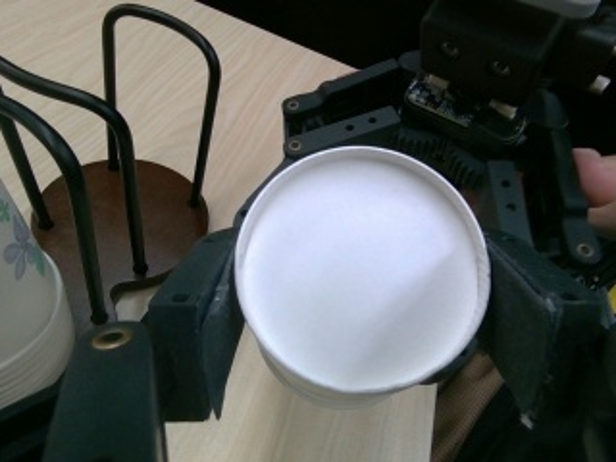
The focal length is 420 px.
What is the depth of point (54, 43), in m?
0.388
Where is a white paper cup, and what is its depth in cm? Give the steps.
Location: (362, 264)
Endpoints: (305, 158), (417, 382)
Span in pixels = √((417 - 305)² + (382 - 158)²) = 250 px
Actual span ≈ 4.9 cm
Distance = focal length × actual span / span in pixels = 420 × 4.9 / 250 = 8.2 cm
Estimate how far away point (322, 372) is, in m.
0.077
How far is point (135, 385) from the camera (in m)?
0.057
